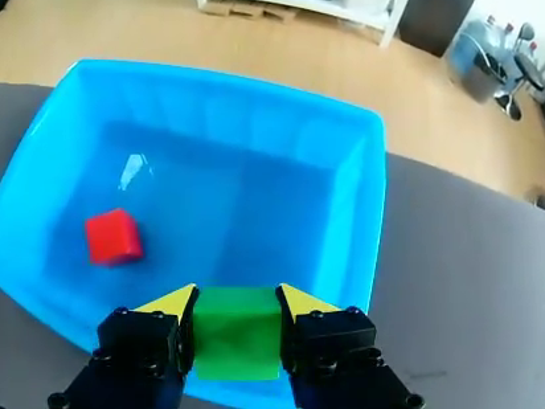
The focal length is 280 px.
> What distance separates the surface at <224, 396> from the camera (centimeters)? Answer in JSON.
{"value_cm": 10.0}
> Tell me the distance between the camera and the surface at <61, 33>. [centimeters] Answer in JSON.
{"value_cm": 119.4}
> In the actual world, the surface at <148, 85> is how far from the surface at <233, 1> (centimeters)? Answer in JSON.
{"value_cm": 154.5}
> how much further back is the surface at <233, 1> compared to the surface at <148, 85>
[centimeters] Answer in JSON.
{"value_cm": 111.2}
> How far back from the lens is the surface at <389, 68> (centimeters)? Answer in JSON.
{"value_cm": 123.3}
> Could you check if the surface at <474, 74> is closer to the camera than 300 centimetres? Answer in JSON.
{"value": true}
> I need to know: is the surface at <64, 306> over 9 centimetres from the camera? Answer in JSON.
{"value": true}
